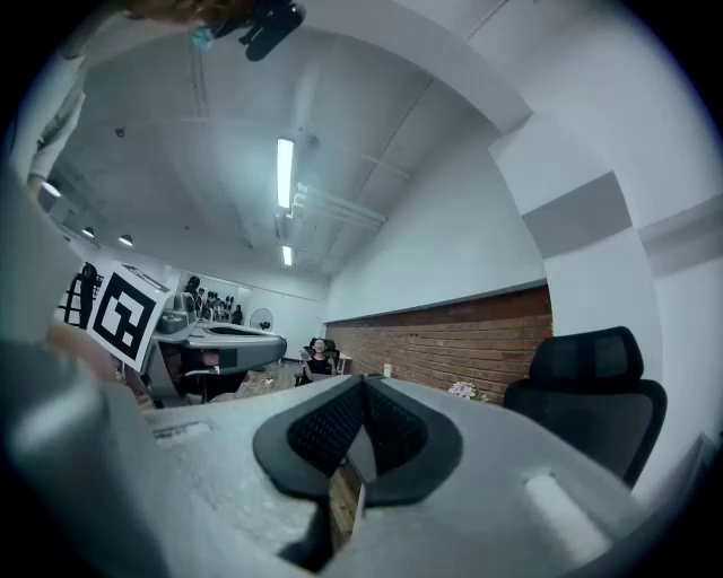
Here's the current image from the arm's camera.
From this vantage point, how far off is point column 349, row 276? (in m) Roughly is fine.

The camera is 3.55 m from point column 349, row 276.

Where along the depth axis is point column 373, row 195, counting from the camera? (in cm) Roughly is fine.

Looks like 237 cm.

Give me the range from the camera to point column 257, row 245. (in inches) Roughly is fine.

Its depth is about 167 in.

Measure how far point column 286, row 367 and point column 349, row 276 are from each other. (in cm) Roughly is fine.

Best guess: 281 cm.

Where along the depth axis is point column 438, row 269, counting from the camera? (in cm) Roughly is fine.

Roughly 122 cm.

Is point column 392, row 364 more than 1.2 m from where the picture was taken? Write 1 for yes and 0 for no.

1

